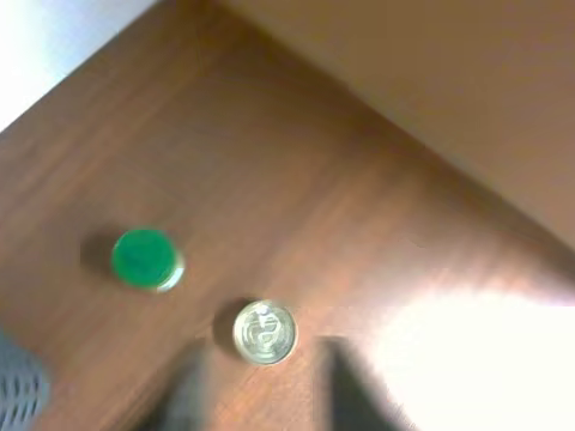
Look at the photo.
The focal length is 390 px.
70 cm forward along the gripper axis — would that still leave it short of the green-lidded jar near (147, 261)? No
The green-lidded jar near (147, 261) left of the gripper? Yes
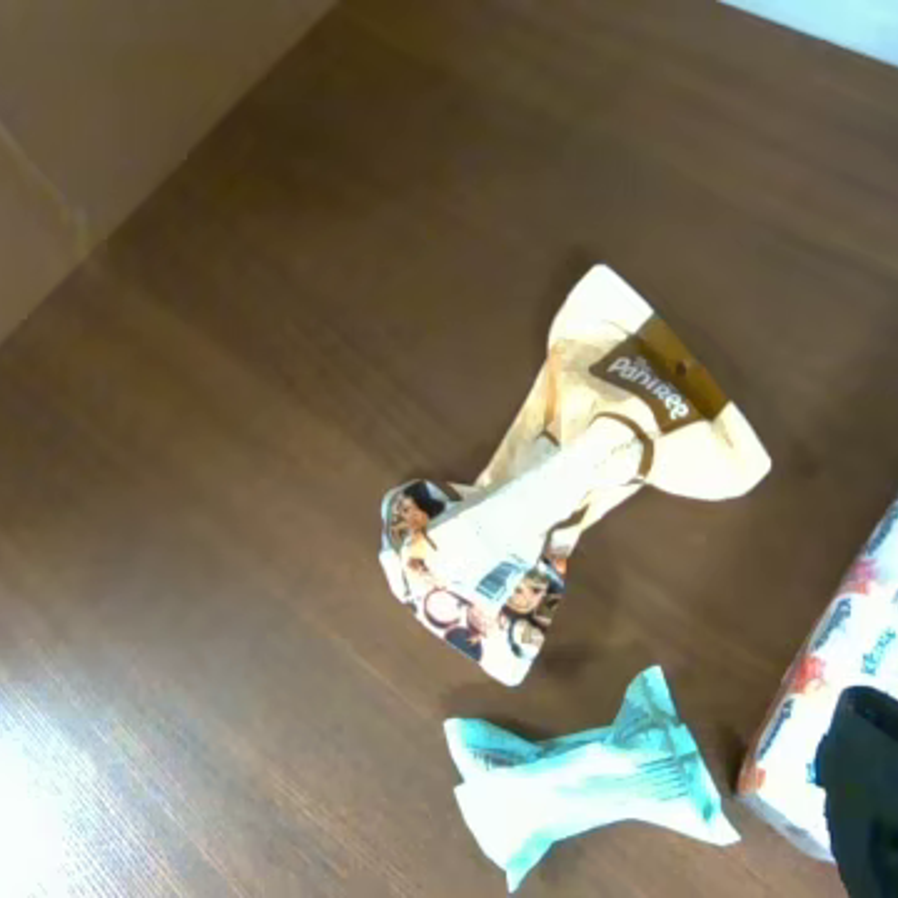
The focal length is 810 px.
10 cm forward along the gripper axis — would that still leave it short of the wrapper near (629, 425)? Yes
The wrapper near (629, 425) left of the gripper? No
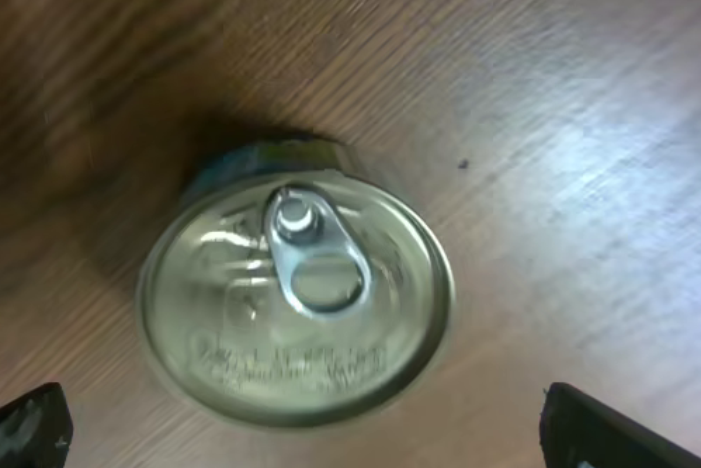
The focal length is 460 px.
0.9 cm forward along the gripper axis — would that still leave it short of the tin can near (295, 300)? Yes
